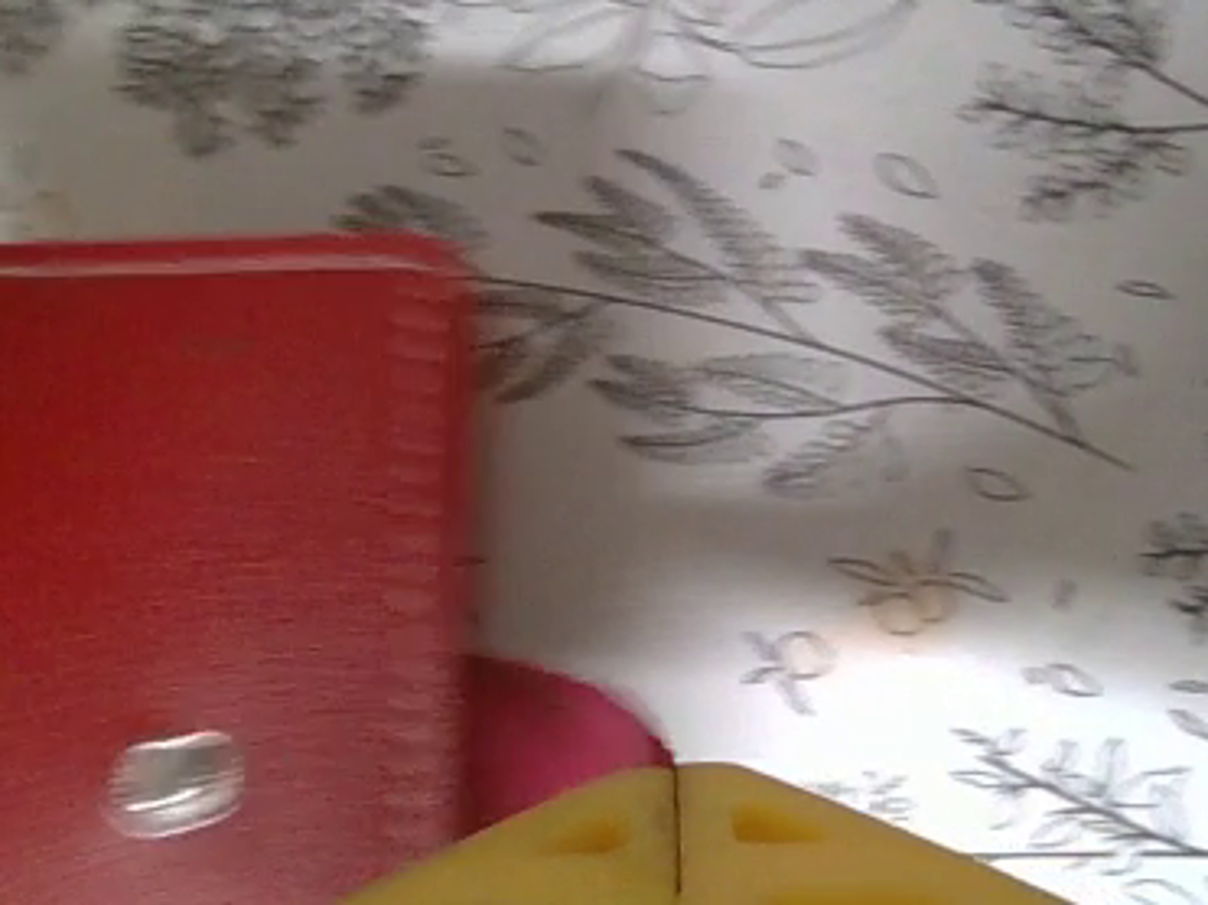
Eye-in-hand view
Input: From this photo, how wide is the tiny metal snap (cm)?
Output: 1.1 cm
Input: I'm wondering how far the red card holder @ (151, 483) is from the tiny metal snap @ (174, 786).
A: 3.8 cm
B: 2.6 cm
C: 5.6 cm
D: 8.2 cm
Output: A
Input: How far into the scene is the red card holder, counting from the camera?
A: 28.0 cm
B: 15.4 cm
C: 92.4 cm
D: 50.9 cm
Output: B
